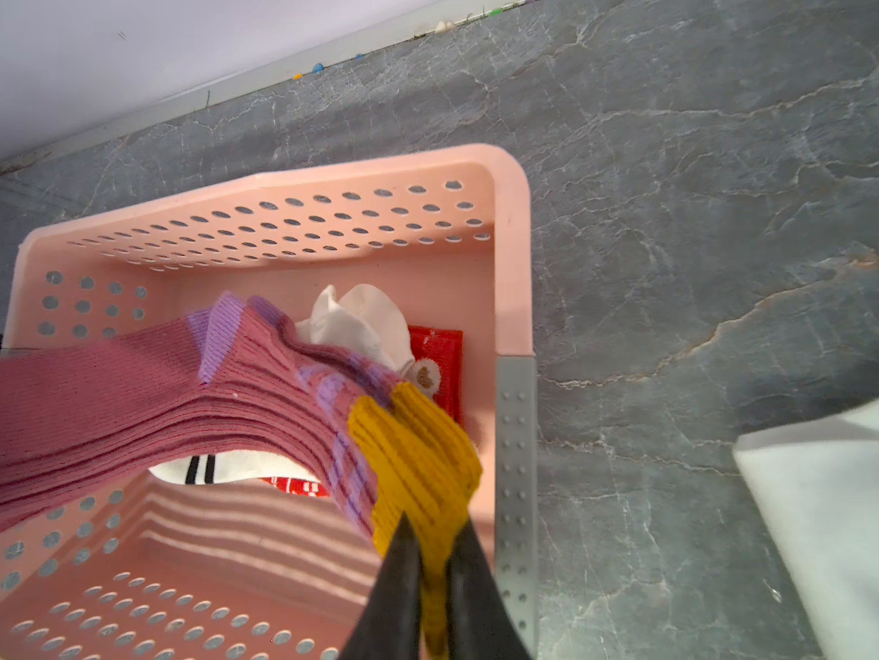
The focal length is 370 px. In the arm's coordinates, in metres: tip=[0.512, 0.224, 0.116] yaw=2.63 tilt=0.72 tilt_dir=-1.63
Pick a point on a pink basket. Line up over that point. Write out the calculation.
Pink basket: at (161, 571)
Going straight down, the gripper lands at: (502, 462)
Offset right in the image ≈ -0.223 m
Offset up in the image ≈ -0.078 m
Image right, in the arm's axes = (cos(yaw), sin(yaw)) = (cos(2.63), sin(2.63)) = (-0.872, 0.490)
Image up, in the arm's axes = (-sin(yaw), cos(yaw)) = (-0.490, -0.872)
Move = offset right × image right + offset up × image up = -0.223 × (-0.872, 0.490) + (-0.078) × (-0.490, -0.872) = (0.233, -0.041) m
New position = tip + move = (0.512, 0.224) + (0.233, -0.041) = (0.745, 0.183) m
Distance to move = √(0.233² + (-0.041)²) = 0.237 m
Lined up to begin with (within 0.02 m)? 0.237 ≥ 0.02, so no
